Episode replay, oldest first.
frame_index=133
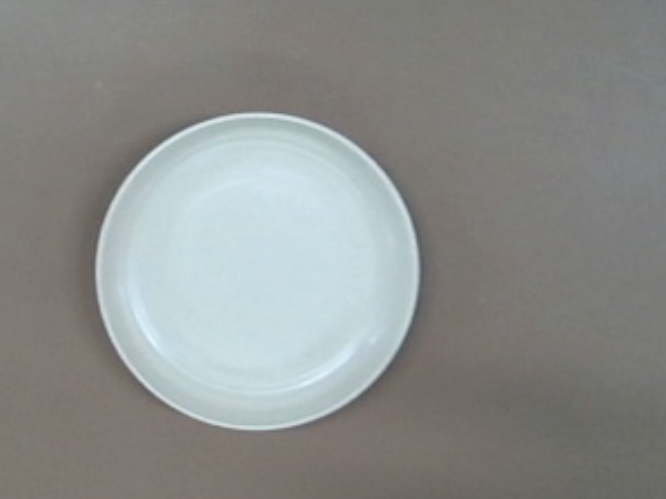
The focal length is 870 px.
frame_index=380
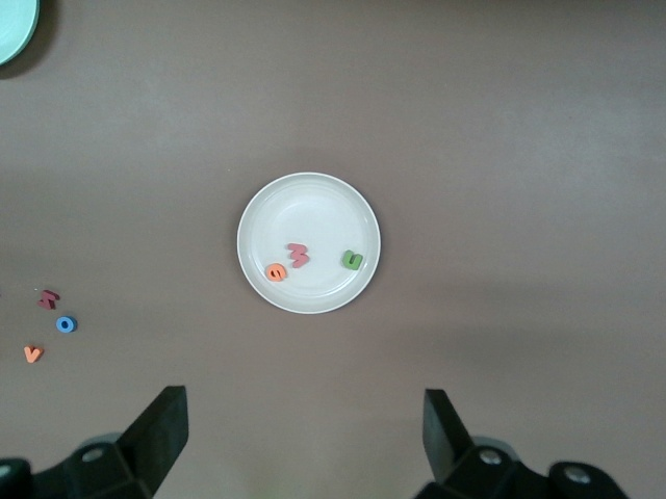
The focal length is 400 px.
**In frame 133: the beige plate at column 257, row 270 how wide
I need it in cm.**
approximately 20.1 centimeters

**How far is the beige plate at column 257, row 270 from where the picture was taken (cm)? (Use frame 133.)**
approximately 55.1 centimeters

